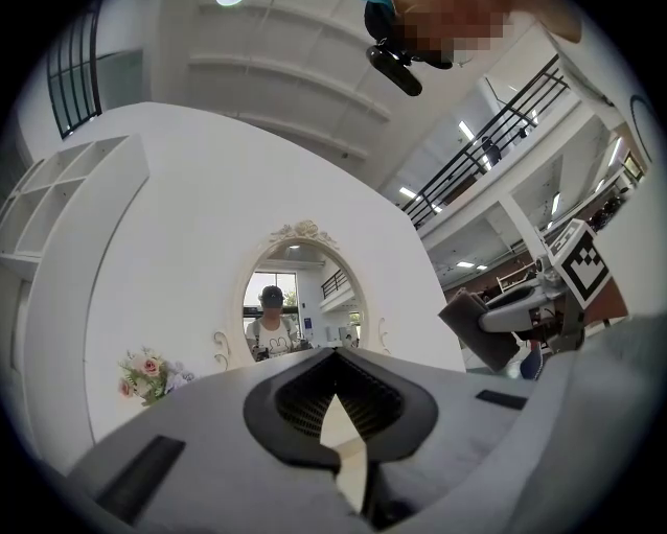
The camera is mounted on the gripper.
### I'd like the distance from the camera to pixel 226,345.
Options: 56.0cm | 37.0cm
37.0cm

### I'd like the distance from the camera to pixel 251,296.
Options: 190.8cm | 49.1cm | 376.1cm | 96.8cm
49.1cm

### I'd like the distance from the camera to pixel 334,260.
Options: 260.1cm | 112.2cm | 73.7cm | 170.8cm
73.7cm

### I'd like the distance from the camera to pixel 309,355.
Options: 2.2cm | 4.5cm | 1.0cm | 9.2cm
9.2cm

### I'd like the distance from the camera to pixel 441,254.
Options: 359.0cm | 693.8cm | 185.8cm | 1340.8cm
359.0cm

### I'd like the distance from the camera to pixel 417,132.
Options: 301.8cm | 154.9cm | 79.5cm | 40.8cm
301.8cm

